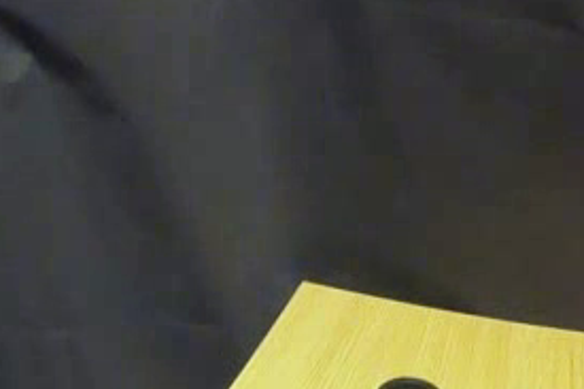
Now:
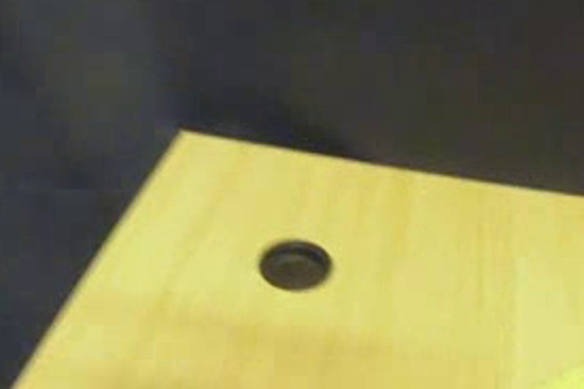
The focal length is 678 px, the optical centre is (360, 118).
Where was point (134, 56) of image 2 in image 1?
[271, 212]
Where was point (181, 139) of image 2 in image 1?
[305, 288]
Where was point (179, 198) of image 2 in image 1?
[303, 339]
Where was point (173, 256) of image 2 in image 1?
[298, 387]
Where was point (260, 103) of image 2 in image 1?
[384, 261]
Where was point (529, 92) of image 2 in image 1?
out of view
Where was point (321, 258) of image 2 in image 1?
out of view
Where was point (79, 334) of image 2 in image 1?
out of view
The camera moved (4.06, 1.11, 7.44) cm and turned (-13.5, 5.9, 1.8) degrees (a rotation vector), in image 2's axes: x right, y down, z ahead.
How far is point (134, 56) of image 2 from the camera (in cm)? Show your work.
Match in image 1: (271, 212)
Lens distortion: too large to triangulate
Depth: about 55.2 cm
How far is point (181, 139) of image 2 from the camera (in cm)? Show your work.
Match in image 1: (305, 288)
Lens distortion: too large to triangulate
Depth: about 64.4 cm
